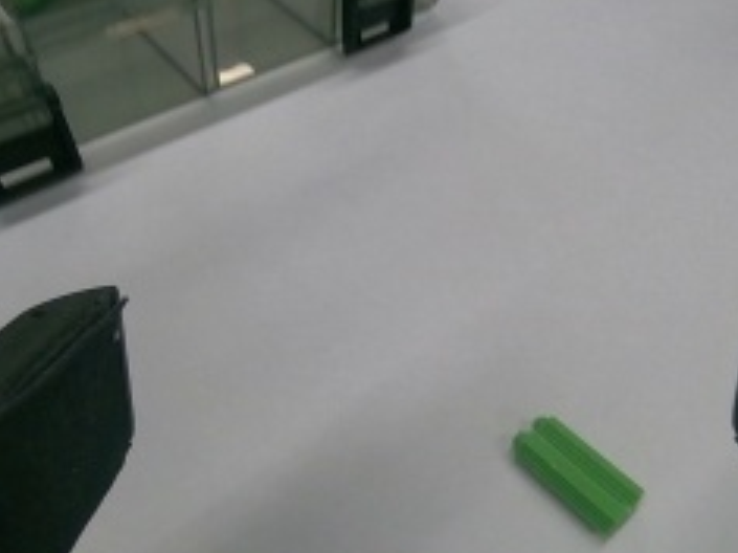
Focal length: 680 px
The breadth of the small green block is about 0.5 inches.
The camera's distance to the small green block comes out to 5.6 inches.
